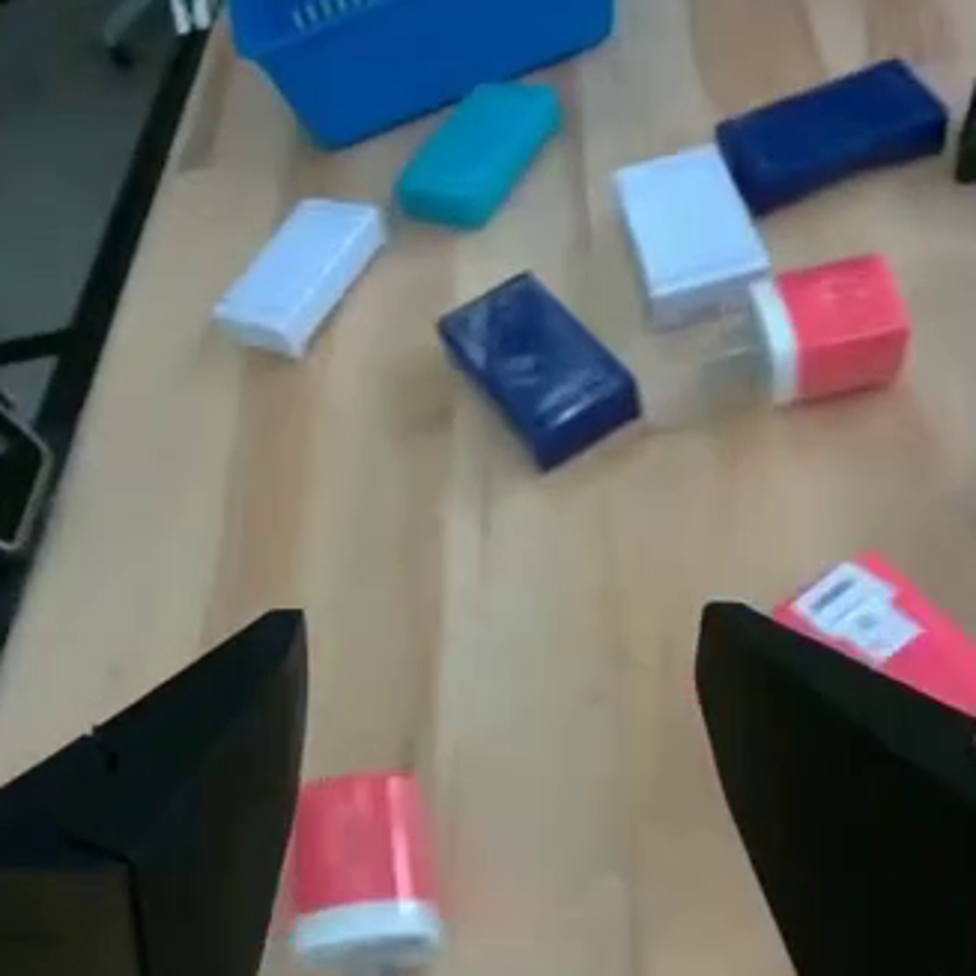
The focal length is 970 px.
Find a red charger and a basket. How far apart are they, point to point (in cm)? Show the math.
Red charger: pixel (834, 320), depth: about 24.4 cm
Basket: pixel (374, 40), depth: about 35.9 cm
Gap across the image: about 17.6 cm
Depth gap = 35.9 - 24.4 = 11.5 cm
Total distance = sqrt(gap across the image^2 + depth gap^2) = sqrt(17.6^2 + 11.5^2) = 21.0 cm
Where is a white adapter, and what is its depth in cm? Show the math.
Location: (682, 204)
Opposite edges: (638, 252), (750, 221)
Size in the image = sqrt((750 - 638)^2 + (252 - 221)^2) = 116 px
Real size: about 3.4 cm
Distance from the camera = focal length * real size / size in the image = 970 * 3.4 / 116 = 28.4 cm
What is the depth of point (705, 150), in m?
0.311
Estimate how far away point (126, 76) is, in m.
2.194
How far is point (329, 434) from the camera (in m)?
0.310
